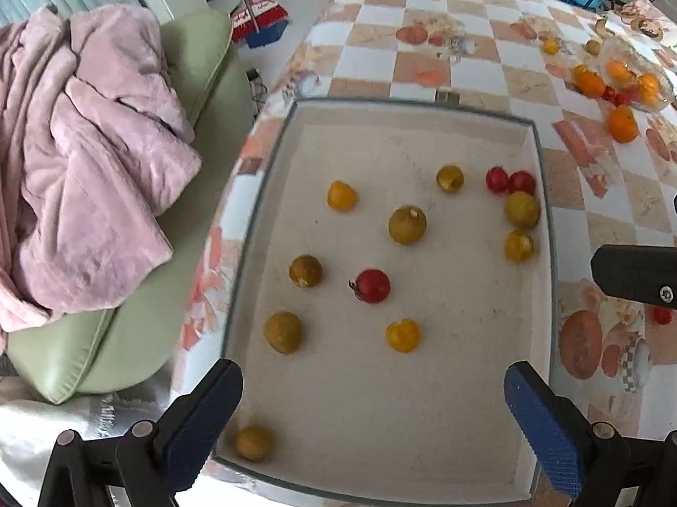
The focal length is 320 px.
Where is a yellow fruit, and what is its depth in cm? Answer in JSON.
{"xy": [404, 333], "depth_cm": 19.3}
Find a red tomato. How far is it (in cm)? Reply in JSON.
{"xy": [495, 179], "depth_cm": 22.5}
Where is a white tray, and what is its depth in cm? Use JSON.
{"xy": [367, 421], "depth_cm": 19.4}
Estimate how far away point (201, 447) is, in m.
0.07
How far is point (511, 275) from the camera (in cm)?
21.8
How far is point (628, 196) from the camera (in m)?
0.23
